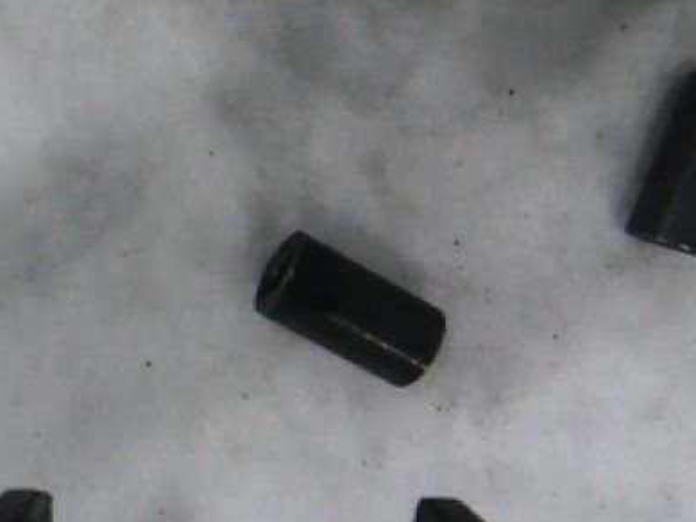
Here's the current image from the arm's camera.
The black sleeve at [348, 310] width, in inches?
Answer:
About 0.7 inches.
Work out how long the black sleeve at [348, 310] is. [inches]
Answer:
Maybe 1.4 inches.
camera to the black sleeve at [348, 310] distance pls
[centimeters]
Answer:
Estimated at 16.0 centimeters.
